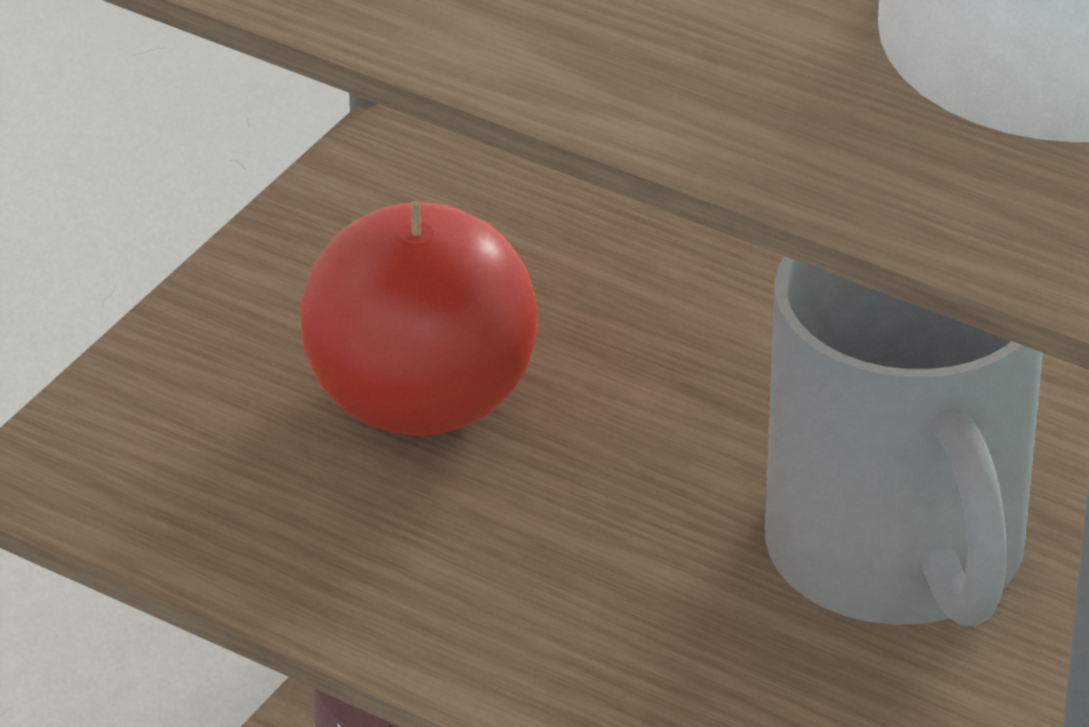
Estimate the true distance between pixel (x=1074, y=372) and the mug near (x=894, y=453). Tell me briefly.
They're about 0.13 m apart.
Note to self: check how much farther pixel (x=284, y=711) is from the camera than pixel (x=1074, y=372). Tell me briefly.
Around 0.18 m, I think.
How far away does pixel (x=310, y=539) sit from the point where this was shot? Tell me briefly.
Its depth is about 1.15 m.
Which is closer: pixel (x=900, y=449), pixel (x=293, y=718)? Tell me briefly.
Pixel (x=900, y=449) sits closer.
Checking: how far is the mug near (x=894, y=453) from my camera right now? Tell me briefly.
About 1.08 m from the camera.
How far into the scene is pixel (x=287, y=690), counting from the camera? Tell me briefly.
1.39 m, roughly.
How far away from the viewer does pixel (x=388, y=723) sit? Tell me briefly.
About 1.21 m from the camera.
